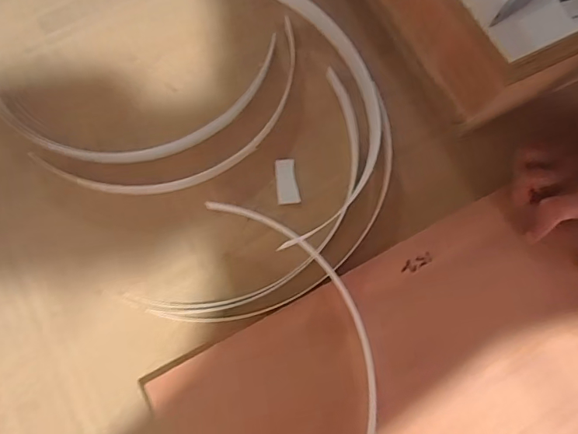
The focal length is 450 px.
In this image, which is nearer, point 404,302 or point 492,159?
point 404,302

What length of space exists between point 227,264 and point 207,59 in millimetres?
239

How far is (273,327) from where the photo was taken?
0.42 m

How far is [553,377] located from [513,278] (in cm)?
9.1

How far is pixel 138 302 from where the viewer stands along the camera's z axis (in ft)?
1.37

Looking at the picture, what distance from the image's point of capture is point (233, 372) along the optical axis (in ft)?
1.35

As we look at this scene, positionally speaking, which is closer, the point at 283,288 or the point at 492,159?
the point at 283,288

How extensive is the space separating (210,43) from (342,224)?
0.26 metres

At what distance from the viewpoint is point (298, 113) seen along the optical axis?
1.619 feet

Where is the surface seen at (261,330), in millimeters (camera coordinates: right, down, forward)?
(-25, 102, 420)

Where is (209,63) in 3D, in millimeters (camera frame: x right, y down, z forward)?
(-93, -178, 509)

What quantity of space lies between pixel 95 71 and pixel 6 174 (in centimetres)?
14.4

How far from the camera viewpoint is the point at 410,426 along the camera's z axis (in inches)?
15.96

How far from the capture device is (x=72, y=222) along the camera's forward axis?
0.45 metres

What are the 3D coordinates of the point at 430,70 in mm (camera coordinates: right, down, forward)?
(151, -158, 474)

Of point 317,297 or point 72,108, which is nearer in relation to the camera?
point 317,297

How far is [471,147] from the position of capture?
0.49 meters

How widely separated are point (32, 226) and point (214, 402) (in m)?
0.25

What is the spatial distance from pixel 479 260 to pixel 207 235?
0.27m

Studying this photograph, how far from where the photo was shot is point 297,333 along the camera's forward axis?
424 millimetres

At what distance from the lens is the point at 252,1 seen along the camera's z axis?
0.53 meters
